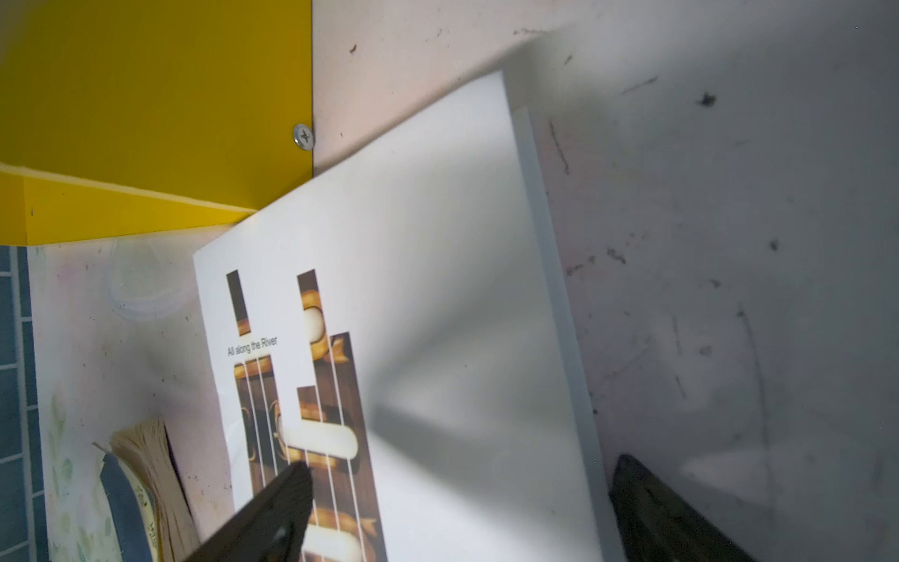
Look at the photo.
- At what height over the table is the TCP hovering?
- Approximately 23 millimeters
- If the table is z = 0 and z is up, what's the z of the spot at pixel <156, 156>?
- Approximately 57 millimeters
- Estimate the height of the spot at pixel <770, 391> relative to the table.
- Approximately 0 millimeters
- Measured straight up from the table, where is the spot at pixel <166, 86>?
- Approximately 53 millimeters
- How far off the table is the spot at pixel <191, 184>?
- Approximately 48 millimeters
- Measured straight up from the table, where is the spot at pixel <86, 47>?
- Approximately 71 millimeters
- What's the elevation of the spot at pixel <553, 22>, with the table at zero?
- Approximately 0 millimeters
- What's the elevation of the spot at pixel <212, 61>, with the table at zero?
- Approximately 40 millimeters
